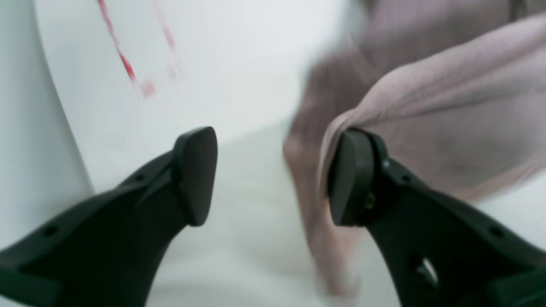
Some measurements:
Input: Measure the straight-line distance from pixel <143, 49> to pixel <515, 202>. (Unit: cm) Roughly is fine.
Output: 42cm
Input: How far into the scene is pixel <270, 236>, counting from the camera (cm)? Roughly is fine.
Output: 27cm
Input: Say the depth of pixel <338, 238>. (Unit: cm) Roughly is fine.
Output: 24cm
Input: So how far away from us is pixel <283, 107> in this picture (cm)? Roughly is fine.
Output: 25cm
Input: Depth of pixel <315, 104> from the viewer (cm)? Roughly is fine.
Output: 22cm
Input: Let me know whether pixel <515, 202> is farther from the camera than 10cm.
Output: yes
